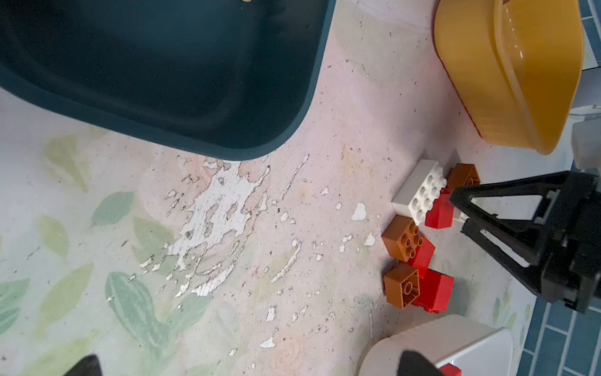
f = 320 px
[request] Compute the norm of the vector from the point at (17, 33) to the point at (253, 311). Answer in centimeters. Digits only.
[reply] 22.5
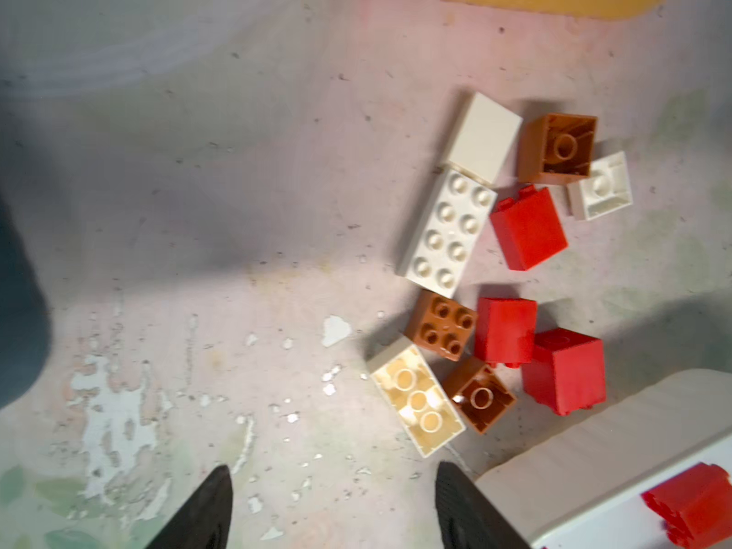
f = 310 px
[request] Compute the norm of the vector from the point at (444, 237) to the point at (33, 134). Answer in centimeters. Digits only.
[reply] 23.5
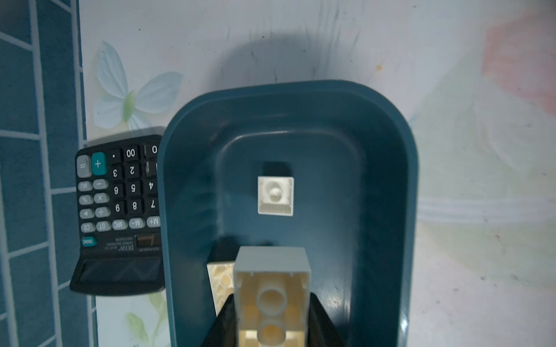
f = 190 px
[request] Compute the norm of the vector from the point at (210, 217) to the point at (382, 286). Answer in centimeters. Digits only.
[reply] 15.4
